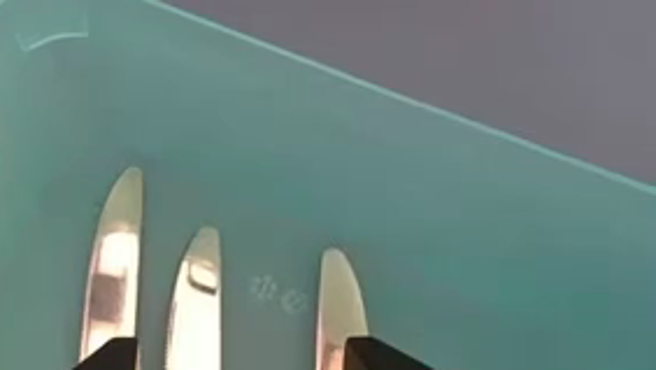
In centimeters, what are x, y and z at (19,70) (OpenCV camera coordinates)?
(-7.9, -3.0, 18.4)

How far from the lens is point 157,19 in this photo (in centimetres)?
17.8

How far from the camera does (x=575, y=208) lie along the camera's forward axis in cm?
18.3

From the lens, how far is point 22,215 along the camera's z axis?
209mm

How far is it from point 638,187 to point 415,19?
0.125 meters

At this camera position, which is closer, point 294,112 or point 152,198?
point 294,112

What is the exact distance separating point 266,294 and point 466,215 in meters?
0.058

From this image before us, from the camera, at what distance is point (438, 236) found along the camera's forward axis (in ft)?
0.683

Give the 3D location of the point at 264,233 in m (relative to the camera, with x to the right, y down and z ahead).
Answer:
(-0.019, 0.014, 0.223)

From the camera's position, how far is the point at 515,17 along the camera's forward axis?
0.284 meters

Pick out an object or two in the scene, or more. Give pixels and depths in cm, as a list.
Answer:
- teal-green tray (536, 229): 19.4 cm

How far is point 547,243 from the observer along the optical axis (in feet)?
0.645

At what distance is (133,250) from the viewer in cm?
21.0

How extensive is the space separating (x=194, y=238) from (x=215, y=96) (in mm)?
46

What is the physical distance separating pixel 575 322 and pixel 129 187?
0.431 feet

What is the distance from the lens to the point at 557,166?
17.4 cm

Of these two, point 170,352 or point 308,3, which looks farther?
point 308,3
